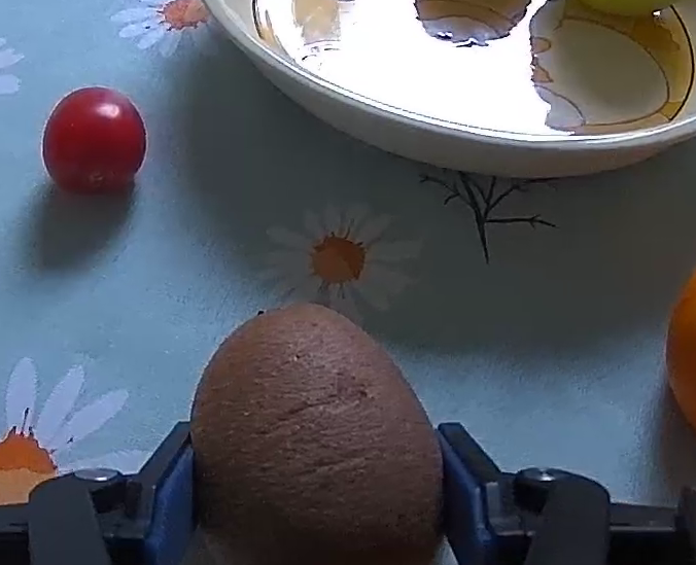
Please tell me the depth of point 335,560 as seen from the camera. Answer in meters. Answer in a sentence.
The range from the camera to point 335,560 is 0.111 meters.

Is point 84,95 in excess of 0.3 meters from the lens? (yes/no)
no

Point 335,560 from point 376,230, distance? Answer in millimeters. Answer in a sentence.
A string stretched from point 335,560 to point 376,230 would measure 115 millimeters.

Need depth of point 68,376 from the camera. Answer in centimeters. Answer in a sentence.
The estimated depth of point 68,376 from the camera is 18.1 centimeters.

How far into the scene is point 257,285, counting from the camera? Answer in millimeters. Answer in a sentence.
From the lens, point 257,285 is about 199 millimeters away.

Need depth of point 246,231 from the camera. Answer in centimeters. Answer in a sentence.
The depth of point 246,231 is 20.9 centimeters.

